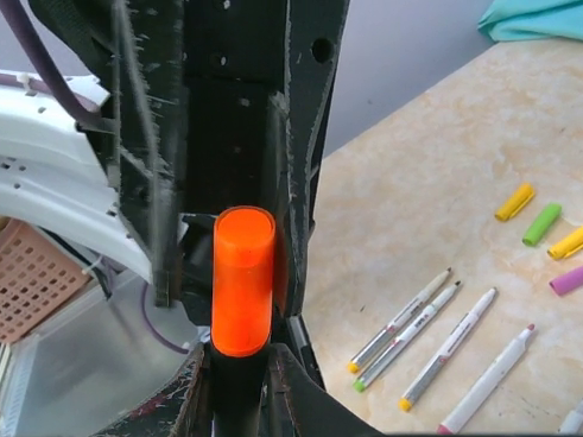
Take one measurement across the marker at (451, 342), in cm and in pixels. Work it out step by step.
Actual span ~ 12.8 cm
Edges: (401, 409), (494, 288)
Span in the image = sqrt((494 - 401)**2 + (409 - 288)**2) = 153 px
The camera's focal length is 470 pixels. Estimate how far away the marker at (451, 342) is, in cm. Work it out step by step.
Depth = focal length * actual span / span in the image = 470 * 12.8 / 153 = 39.3 cm
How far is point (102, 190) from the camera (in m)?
0.407
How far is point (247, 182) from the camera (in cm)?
18.0
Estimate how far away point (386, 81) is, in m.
0.681
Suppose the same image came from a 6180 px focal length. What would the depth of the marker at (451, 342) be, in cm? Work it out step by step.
Depth = focal length * actual span / span in the image = 6180 * 12.8 / 153 = 517.0 cm
